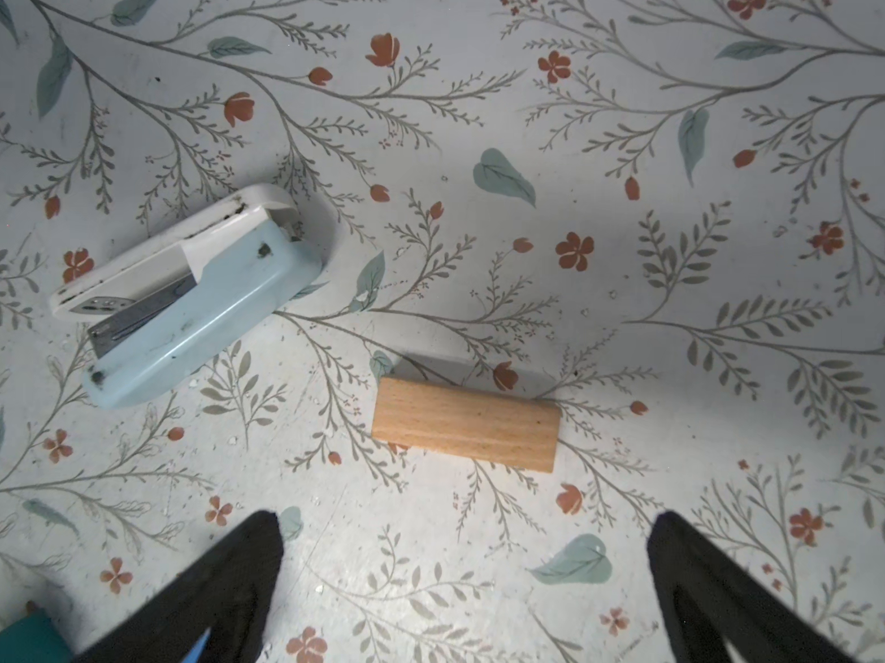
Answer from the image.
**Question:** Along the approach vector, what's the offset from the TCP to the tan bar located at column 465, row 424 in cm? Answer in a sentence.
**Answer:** Measured along the approach axis, the fingertips are short of the tan bar located at column 465, row 424 by 5.6 cm.

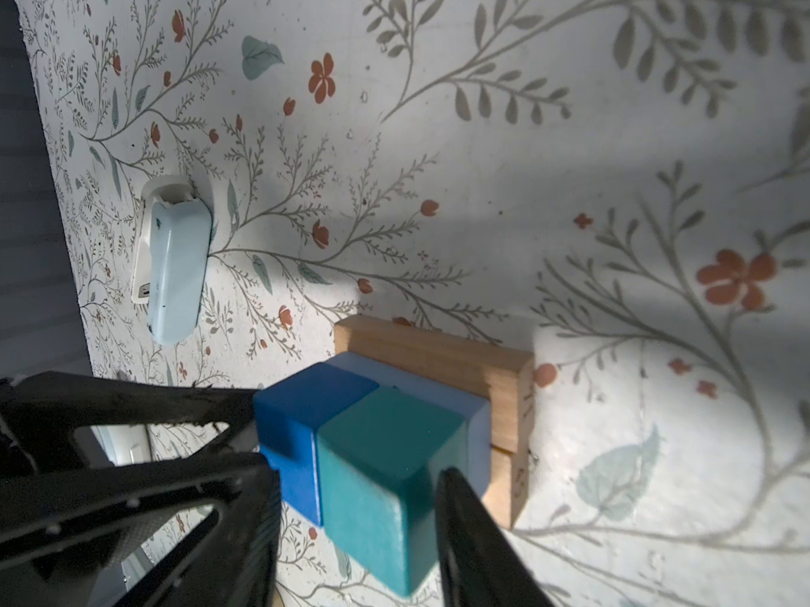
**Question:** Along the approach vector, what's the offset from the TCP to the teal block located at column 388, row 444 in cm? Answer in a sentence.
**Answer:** Measured along the approach axis, the fingertips are short of the teal block located at column 388, row 444 by 0.8 cm.

